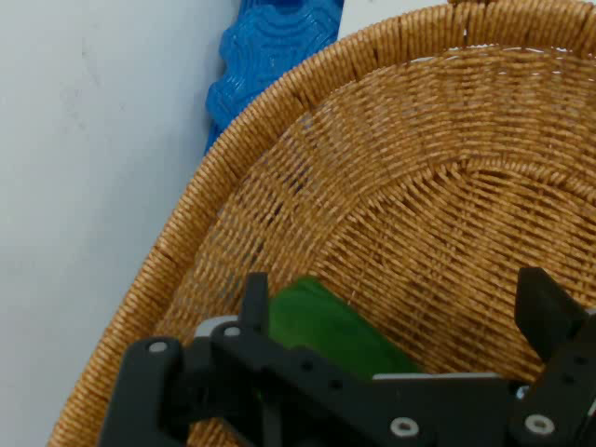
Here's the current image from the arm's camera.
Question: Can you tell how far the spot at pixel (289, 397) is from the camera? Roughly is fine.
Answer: Around 11 centimeters.

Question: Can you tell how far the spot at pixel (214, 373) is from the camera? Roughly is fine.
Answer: Around 13 centimeters.

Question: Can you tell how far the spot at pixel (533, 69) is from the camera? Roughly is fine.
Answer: Around 25 centimeters.

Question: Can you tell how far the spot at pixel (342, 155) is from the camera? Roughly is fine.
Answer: Around 27 centimeters.

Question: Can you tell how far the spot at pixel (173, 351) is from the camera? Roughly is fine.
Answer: Around 13 centimeters.

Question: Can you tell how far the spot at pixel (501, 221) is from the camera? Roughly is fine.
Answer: Around 26 centimeters.

